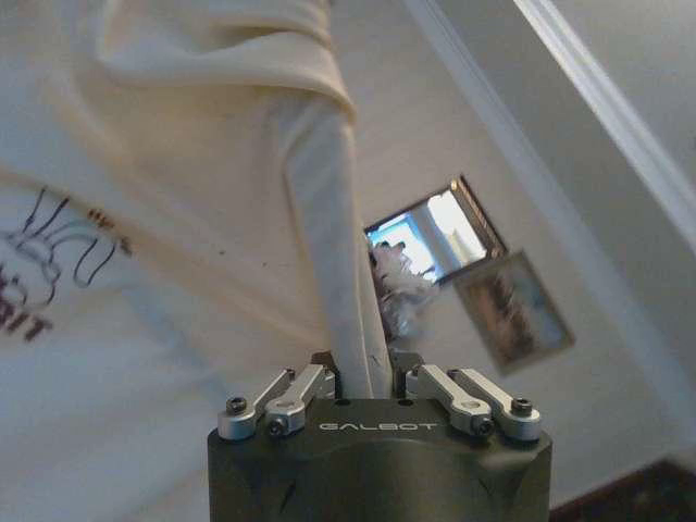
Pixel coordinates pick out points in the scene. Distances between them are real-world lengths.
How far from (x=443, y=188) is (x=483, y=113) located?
0.773 metres

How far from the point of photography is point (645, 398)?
10.144 ft

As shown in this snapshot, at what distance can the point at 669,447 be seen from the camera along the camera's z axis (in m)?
3.013

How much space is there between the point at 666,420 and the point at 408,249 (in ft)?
7.364

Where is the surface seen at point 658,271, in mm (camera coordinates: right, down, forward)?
(2052, 49, 2738)

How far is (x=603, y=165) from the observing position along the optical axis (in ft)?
8.947

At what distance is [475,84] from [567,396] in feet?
8.771

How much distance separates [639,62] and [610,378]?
218.7 cm

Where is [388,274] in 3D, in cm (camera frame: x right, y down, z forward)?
(34.8, 8.2, 324.2)

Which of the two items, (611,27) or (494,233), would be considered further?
(494,233)

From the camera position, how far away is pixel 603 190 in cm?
286.5

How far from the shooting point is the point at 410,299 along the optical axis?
119.29 inches

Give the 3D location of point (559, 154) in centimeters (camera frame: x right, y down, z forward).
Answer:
(161.2, -81.2, 314.7)

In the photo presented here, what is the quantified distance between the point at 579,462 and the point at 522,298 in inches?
49.49

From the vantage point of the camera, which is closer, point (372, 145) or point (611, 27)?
point (611, 27)

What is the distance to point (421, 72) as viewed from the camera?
12.614 ft

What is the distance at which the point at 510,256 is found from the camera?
3.427 metres

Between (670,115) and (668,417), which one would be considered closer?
(670,115)

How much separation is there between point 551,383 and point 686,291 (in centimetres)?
110.4

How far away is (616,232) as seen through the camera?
2964 millimetres

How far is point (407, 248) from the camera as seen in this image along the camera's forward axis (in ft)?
11.601
